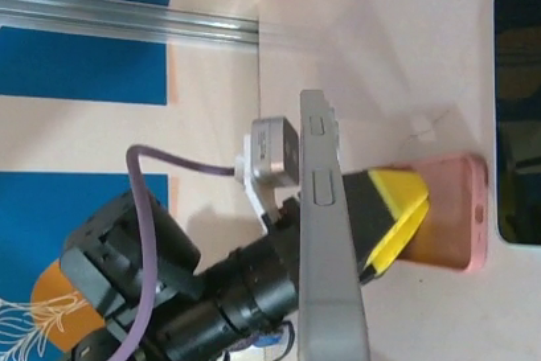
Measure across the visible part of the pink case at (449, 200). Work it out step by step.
Actual span: about 7.2 cm
Edge pixels: (442, 266), (455, 156)
Span in the image = sqrt((455 - 442)^2 + (266 - 156)^2) = 111 px
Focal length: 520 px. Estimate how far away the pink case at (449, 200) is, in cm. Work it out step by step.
Distance from the camera = focal length * actual span / span in the image = 520 * 7.2 / 111 = 33.7 cm
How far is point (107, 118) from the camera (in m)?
0.77
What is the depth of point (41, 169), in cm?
73.5
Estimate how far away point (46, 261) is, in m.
0.73
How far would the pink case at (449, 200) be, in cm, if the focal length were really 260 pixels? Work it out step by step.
Distance from the camera = focal length * actual span / span in the image = 260 * 7.2 / 111 = 16.9 cm
